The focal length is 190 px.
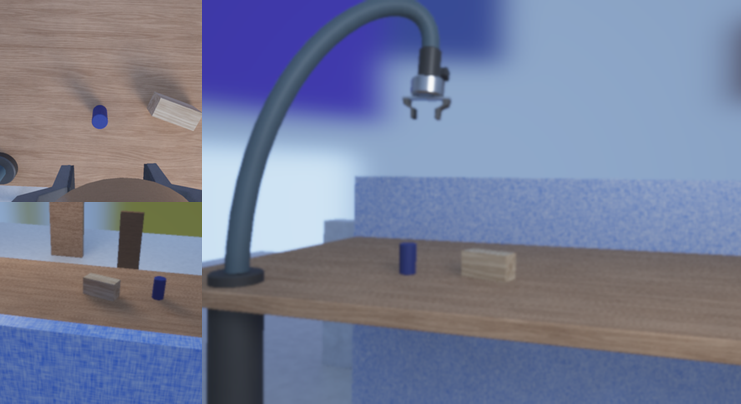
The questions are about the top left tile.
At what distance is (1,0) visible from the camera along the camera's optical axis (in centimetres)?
40.2

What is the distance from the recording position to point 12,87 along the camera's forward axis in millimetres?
458

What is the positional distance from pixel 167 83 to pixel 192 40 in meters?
0.104

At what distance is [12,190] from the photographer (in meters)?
1.547

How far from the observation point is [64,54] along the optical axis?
17.11 inches

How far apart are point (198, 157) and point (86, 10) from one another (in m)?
0.453

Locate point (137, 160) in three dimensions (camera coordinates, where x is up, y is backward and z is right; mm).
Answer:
(-156, -516, 95)

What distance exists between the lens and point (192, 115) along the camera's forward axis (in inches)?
16.63

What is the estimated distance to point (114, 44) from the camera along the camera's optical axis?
1.407 feet

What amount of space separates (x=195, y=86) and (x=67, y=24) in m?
0.321

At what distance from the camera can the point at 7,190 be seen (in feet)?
5.080

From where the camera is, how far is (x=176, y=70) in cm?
44.5

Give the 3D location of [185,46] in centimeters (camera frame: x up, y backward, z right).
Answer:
(11.9, -43.0, 18.5)

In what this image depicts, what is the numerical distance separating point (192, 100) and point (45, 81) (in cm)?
35.0

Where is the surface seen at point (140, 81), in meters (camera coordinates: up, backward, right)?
(0.046, -0.453, 0.092)

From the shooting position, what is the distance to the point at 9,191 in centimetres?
155.1

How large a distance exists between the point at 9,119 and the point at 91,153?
226 mm
